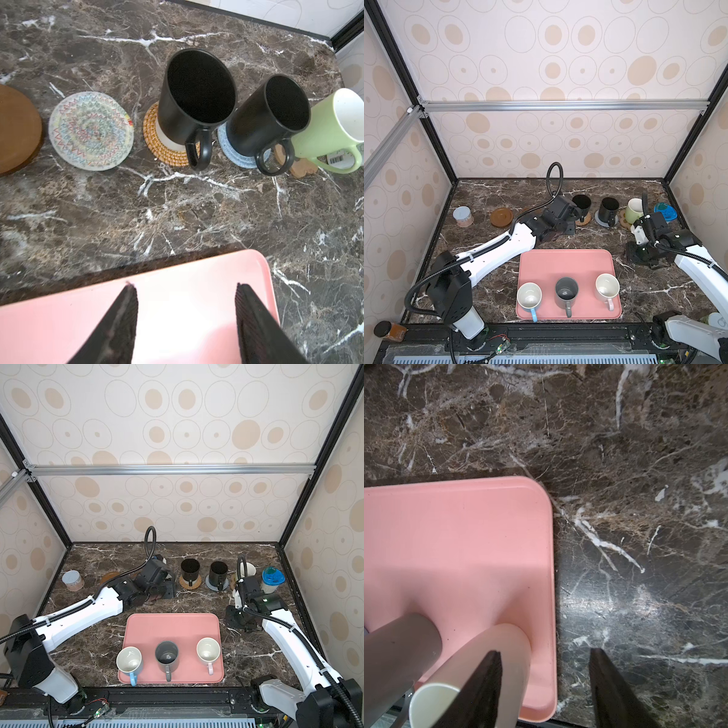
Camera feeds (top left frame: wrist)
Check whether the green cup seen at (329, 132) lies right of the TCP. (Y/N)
Y

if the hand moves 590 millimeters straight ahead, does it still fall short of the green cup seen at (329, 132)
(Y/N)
N

